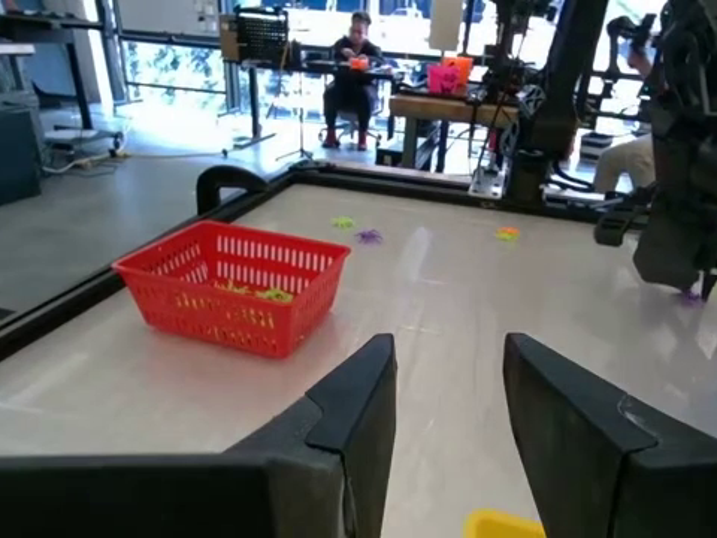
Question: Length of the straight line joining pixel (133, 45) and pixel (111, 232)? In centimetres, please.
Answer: 220.1

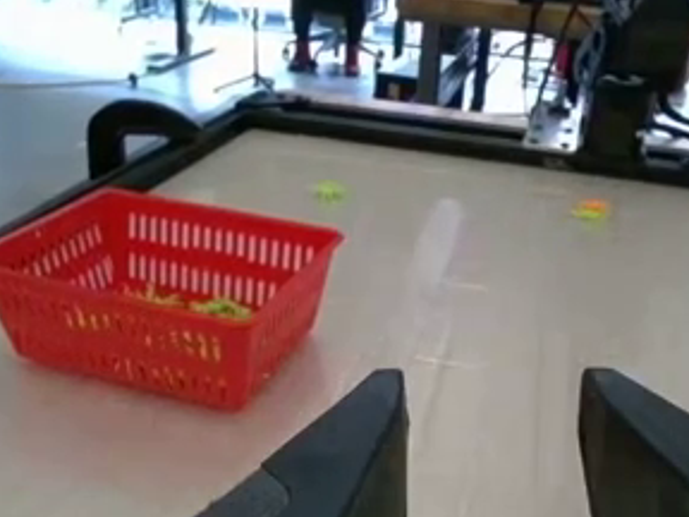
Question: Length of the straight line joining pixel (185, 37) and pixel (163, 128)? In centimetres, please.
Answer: 302.6

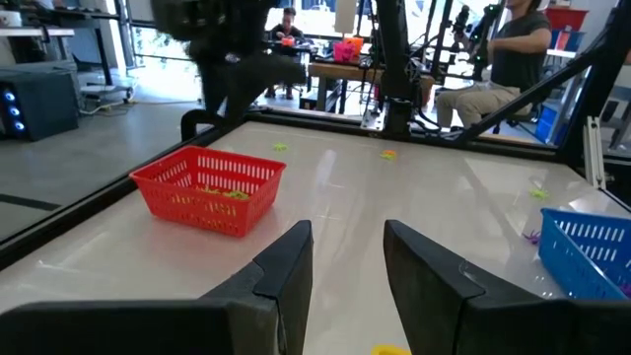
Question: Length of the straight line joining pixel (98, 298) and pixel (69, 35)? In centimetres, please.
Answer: 283.6

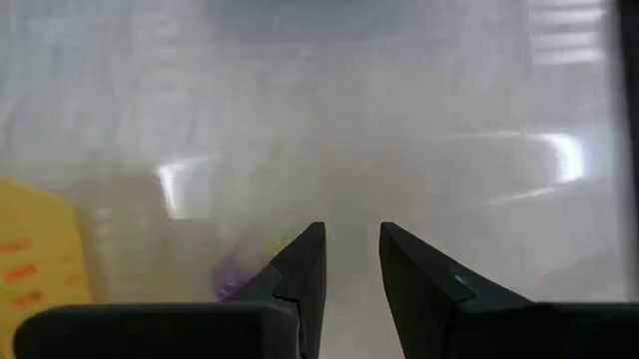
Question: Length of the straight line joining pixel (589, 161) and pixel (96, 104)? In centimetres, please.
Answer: 22.2

